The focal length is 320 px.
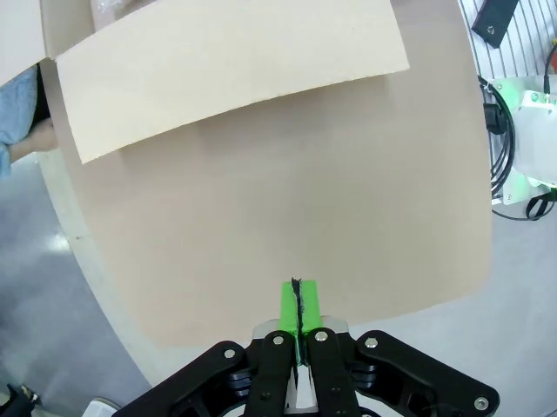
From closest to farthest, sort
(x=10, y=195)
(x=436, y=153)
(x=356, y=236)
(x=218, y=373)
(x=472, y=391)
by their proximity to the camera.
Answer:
(x=472, y=391), (x=218, y=373), (x=436, y=153), (x=356, y=236), (x=10, y=195)

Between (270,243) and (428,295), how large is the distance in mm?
254

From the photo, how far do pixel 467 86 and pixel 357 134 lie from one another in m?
0.163

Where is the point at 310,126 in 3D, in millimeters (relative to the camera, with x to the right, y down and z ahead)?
(39, -102, 363)

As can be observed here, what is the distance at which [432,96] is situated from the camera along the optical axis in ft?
1.103

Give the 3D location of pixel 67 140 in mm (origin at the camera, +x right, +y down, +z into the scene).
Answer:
(-315, -109, 392)

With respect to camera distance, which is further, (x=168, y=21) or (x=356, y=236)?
(x=356, y=236)

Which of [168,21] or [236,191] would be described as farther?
[236,191]

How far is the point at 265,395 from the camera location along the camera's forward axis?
0.081 m

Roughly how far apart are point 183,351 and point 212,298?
4.909ft

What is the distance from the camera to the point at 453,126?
34.5 centimetres

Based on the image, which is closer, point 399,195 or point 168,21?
point 168,21

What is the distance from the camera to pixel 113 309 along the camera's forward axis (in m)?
1.644

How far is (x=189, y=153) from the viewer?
38.7 cm

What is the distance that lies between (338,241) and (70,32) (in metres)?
0.443

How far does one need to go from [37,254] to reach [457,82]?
2.182 metres

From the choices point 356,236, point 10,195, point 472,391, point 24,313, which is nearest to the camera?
point 472,391

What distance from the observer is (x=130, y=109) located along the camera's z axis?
264 millimetres

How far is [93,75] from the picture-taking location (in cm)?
25.7

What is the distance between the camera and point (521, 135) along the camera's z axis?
418 millimetres

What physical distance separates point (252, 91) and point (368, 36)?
10.9 cm

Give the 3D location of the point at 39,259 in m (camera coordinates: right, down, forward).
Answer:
(-1.513, 0.296, 1.590)

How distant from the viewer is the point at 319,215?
0.401m
